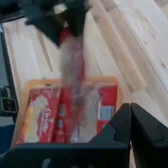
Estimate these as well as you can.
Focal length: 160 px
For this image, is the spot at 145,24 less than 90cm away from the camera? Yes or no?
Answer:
yes
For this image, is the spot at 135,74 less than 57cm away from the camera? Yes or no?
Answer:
yes
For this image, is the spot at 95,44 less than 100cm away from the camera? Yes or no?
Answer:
yes
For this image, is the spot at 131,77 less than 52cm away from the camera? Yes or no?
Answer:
yes
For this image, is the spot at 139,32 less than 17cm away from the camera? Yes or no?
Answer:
no
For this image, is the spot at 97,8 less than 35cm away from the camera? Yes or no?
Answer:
no
